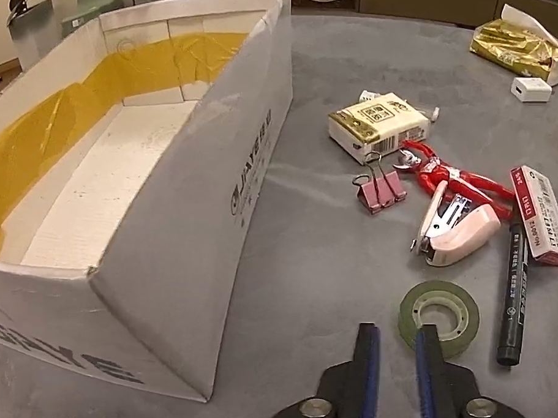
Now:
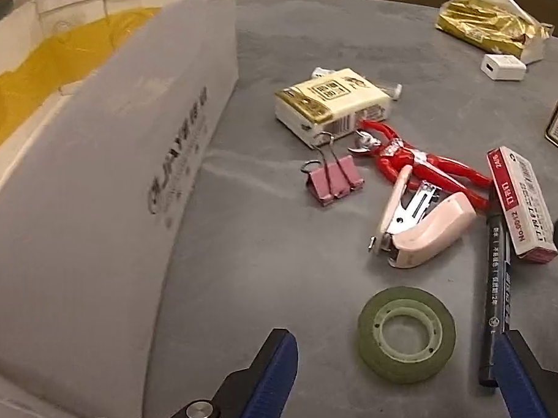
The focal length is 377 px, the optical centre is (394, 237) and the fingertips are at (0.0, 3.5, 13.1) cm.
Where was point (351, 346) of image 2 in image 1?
[394, 327]
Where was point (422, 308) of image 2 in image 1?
[452, 298]
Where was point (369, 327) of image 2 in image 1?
[409, 312]
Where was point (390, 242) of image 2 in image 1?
[428, 244]
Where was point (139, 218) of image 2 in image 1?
[222, 218]
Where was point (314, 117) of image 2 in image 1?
[364, 137]
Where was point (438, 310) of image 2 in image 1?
[465, 300]
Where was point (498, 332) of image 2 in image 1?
[515, 319]
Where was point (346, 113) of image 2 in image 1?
[391, 134]
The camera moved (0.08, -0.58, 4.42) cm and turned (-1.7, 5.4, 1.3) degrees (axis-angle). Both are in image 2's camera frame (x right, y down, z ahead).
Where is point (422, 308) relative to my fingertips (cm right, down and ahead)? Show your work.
In image 1: (452, 298)
Lens distortion: small
With the camera's turn undone = (452, 298) rotated by (1.7, -5.4, -1.3) degrees = (417, 285)
Disparity in y = 285 - 308 = -23 px
Pixels from centre = 285 - 237 = 48 px
Depth = (focal length * move down - pixels from centre * move ahead) / disparity = (377 * (-0.58) - 48 * 4.42) / (-23) = (-218.66 - 212.16) / (-23) = -430.82 / (-23) = 18.7 cm
Right of the camera = (x - centre x) * depth / focal length = (422 - 394) * 18.7 / 377 = 1.4 cm
Down from the camera = (y - centre y) * depth / focal length = (308 - 237) * 18.7 / 377 = 3.5 cm
From the fingertips = (right, down, depth) - fingertips = (1.4, 3.5, 18.7) - (0.0, 3.5, 13.1) = (1.4, 0.0, 5.6) cm
If I closed now, would that point be between the fingertips? no
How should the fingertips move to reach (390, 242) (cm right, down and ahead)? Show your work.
In image 1: (428, 244)
Lens distortion: too large to triangulate
Estimated depth: about 19.9 cm
Right of the camera = (x - centre x) * depth / focal length = (390 - 394) * 19.9 / 377 = -0.2 cm
Down from the camera = (y - centre y) * depth / focal length = (242 - 237) * 19.9 / 377 = 0.3 cm
From the fingertips = (right, down, depth) - fingertips = (-0.2, 0.3, 19.9) - (0.0, 3.5, 13.1) = (-0.2, -3.2, 6.8) cm
If I closed now, would that point be between the fingertips? no
